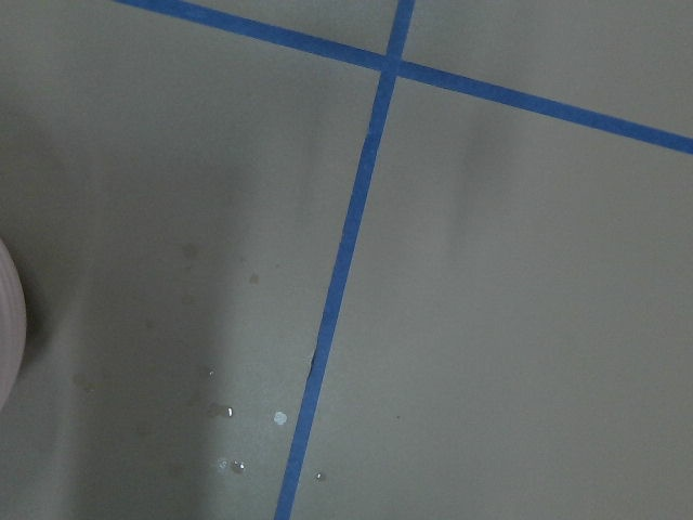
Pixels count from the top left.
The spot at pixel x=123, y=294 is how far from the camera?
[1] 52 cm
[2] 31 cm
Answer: [2] 31 cm
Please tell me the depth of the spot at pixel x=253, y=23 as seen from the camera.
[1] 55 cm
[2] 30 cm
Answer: [2] 30 cm
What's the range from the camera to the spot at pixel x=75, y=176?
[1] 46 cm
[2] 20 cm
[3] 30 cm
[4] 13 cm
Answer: [3] 30 cm
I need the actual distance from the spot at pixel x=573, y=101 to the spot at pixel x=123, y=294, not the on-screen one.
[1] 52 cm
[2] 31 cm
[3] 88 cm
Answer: [2] 31 cm
